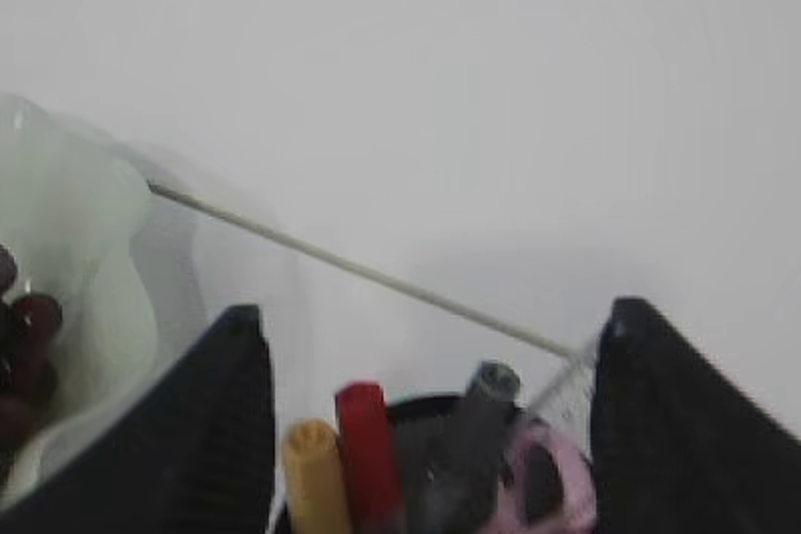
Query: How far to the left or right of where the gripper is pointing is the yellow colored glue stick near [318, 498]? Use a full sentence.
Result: The side-to-side move that centers the gripper on the yellow colored glue stick near [318, 498] is 0.023 meters to the left.
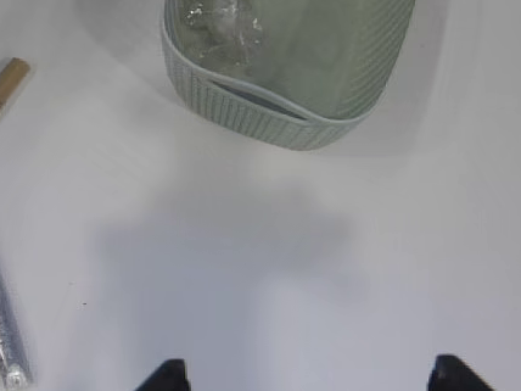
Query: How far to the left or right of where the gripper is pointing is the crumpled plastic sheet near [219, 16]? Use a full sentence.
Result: The side-to-side move that centers the gripper on the crumpled plastic sheet near [219, 16] is 0.055 meters to the left.
